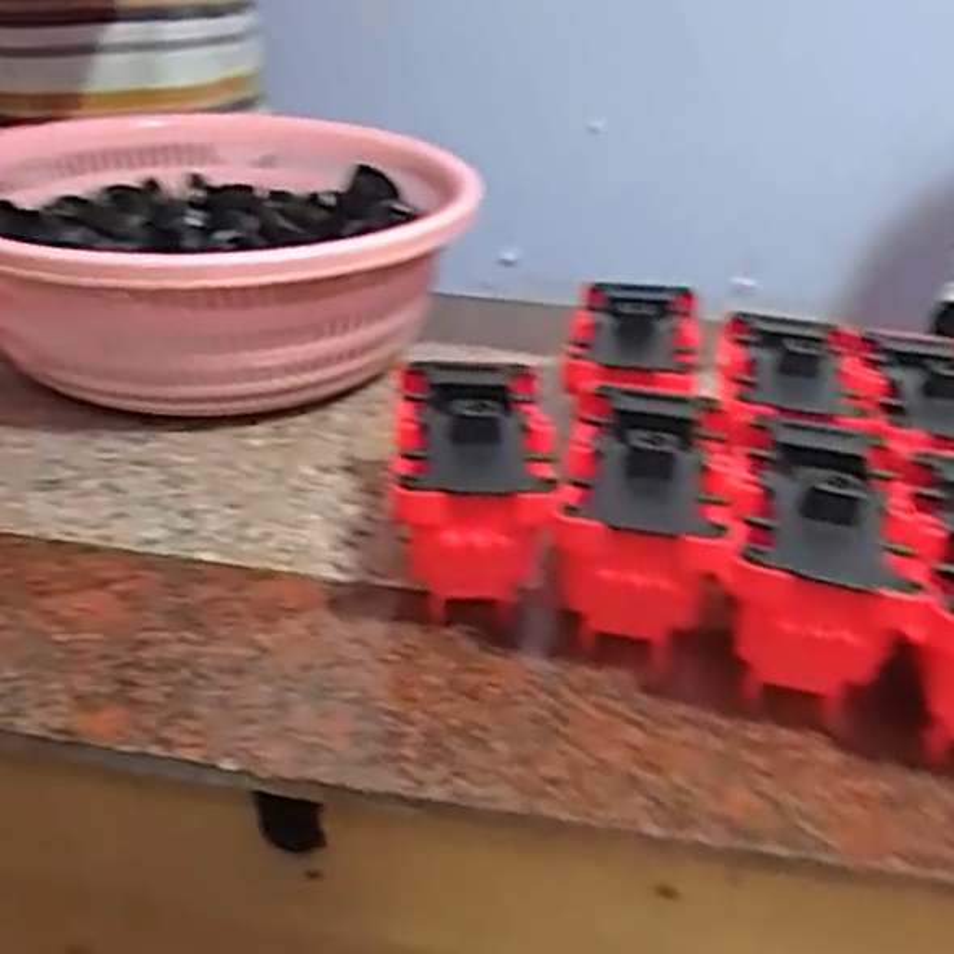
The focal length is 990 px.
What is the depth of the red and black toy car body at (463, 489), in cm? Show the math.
Edge pixels: (442, 360), (442, 618)
Actual size ~ 13.8 cm
Size in pixels = 618 - 360 = 258 px
Depth = focal length * actual size / size in pixels = 990 * 13.8 / 258 = 53.0 cm
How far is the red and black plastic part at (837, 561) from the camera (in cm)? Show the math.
Edge pixels: (823, 423), (825, 706)
Actual size ~ 13.9 cm
Size in pixels = sqrt((825 - 823)**2 + (706 - 423)**2) = 283 px
Depth = focal length * actual size / size in pixels = 990 * 13.9 / 283 = 48.6 cm
